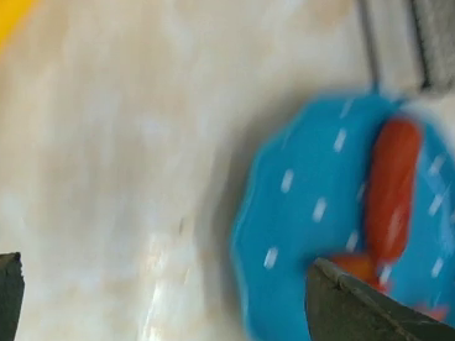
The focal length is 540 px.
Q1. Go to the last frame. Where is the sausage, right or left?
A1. Right

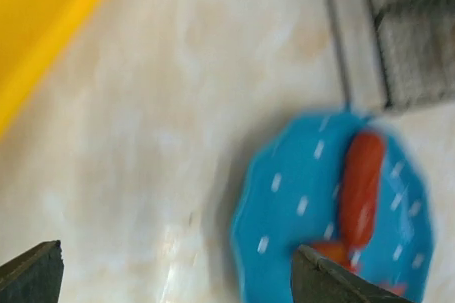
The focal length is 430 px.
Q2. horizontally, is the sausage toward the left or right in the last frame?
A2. Right

